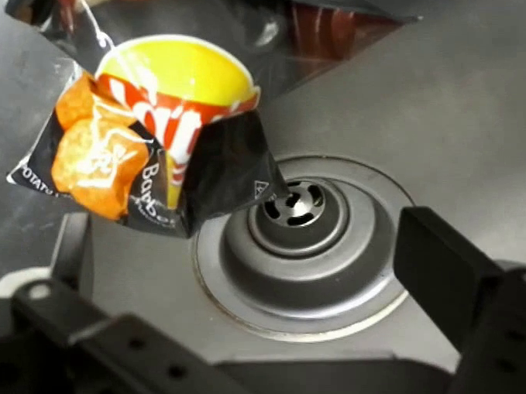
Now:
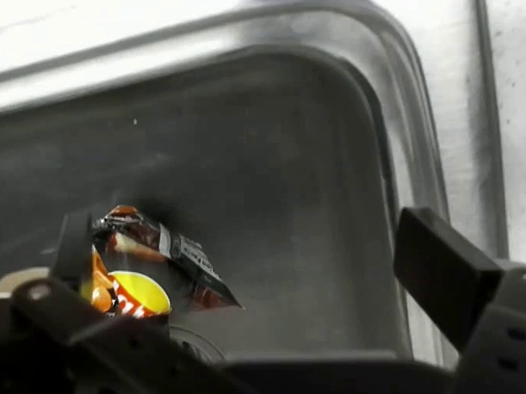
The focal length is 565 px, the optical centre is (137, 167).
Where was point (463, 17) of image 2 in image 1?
out of view
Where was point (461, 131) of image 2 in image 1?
out of view
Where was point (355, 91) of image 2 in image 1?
out of view
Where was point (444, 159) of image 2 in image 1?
out of view
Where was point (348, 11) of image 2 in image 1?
out of view
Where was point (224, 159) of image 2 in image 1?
out of view
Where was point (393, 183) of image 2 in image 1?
out of view
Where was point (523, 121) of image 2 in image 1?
out of view
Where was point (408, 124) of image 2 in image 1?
out of view
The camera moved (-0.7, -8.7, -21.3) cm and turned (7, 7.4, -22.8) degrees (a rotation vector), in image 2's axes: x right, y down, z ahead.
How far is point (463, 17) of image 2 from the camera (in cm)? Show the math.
Same point in image 1: out of view, so can't triangulate
Depth ≈ 25.2 cm
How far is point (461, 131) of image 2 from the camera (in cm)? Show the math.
Same point in image 1: out of view, so can't triangulate
Depth ≈ 26.9 cm
